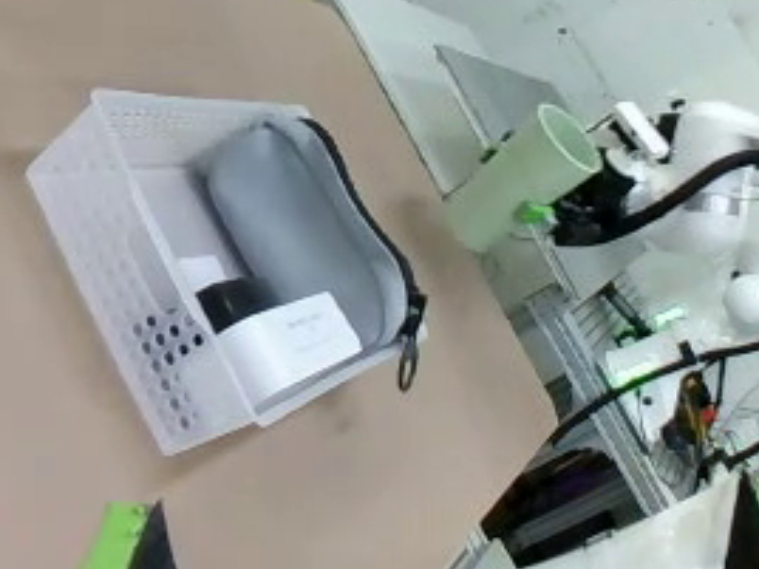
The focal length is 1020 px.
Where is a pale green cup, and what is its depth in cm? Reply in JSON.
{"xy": [548, 157], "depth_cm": 107.3}
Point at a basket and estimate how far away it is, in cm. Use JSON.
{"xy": [120, 185], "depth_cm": 57.9}
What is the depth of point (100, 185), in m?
0.584
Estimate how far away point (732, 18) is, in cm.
345.8
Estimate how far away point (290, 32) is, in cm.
109.5
